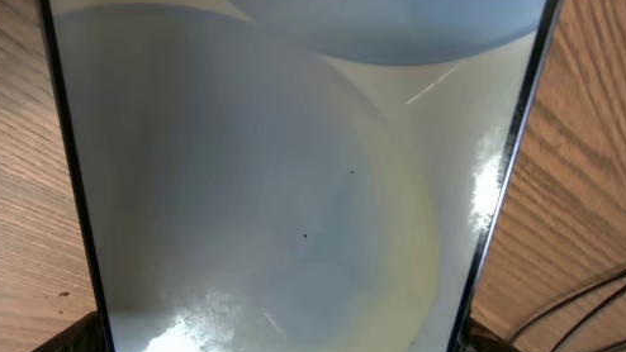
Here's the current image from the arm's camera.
How far is the point at column 100, row 1 from me, looking through this camera? Reply in plain English.
Answer:
Close to 6.4 centimetres.
How far is the point at column 321, row 315 from where the picture was taken? Reply in plain English.
Answer:
The depth is 8.6 centimetres.
Can you tell how far the point at column 463, row 247 is from the camera? Reply in plain English.
Answer:
7.9 centimetres, roughly.
Next, the distance between the point at column 416, row 96 and the point at column 463, row 247. Reply in plain English.
Answer:
About 3.0 centimetres, straight-line.
